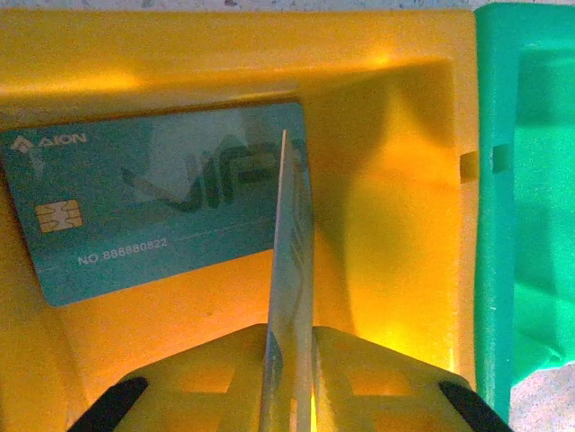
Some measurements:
> Would a rule saying the gripper must be to the left of the teal VIP card at (154, 211), in the camera's view, be satisfied?
a: yes
b: no
b: no
> Was the camera aimed too far right to have the green bin at (530, 180) centred?
a: yes
b: no
b: no
